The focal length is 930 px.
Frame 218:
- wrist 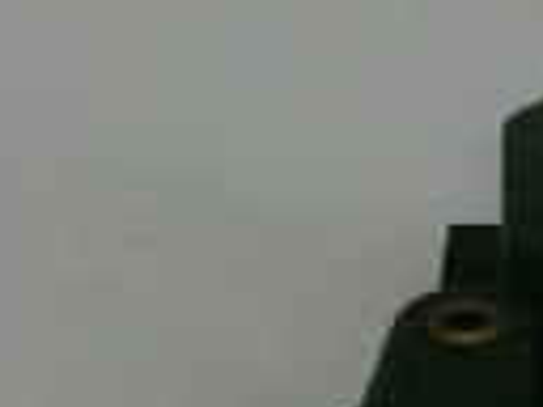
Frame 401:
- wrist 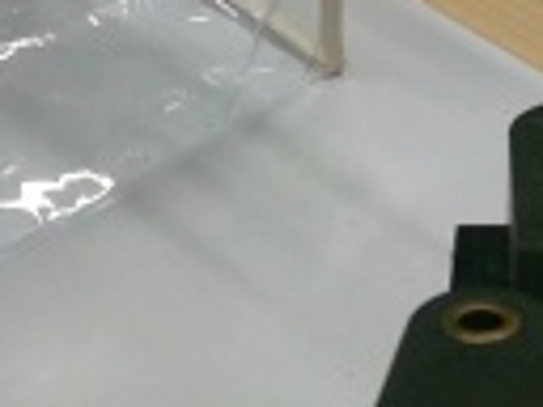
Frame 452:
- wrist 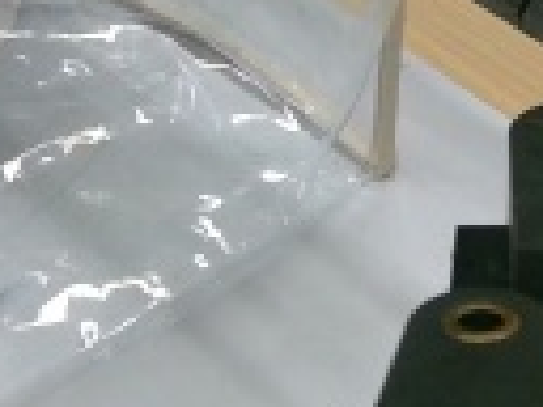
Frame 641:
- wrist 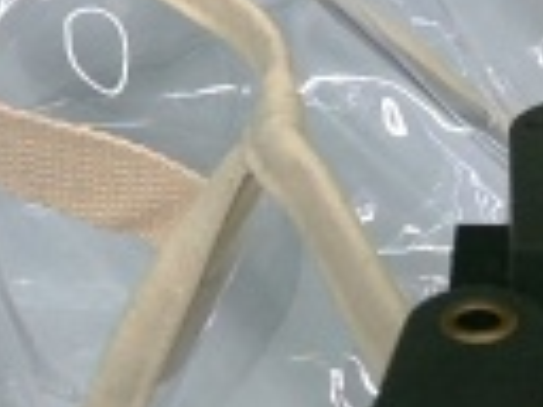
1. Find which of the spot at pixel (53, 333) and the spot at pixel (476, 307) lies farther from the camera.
the spot at pixel (53, 333)
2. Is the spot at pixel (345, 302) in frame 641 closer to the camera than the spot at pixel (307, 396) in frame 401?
yes
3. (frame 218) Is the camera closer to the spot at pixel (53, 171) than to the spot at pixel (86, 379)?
no
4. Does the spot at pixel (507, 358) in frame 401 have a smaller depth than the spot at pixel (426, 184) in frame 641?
yes
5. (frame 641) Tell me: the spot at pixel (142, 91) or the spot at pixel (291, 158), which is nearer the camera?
the spot at pixel (291, 158)
